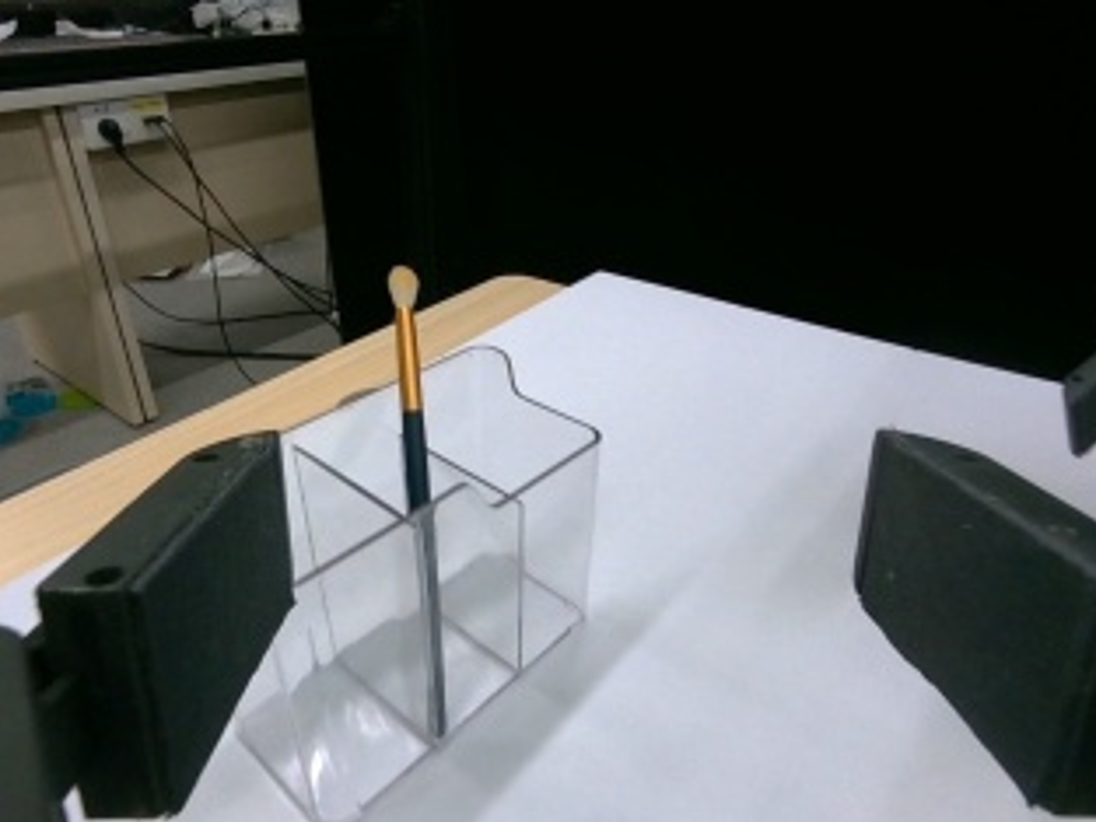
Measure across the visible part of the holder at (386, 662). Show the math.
True span ≈ 11.7 cm
Edges: (284, 436), (506, 683)
Apparent span = √((506 − 284)² + (683 − 436)²) = 332 px
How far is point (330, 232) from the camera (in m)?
1.452
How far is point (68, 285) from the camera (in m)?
1.468
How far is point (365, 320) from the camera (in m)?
1.586
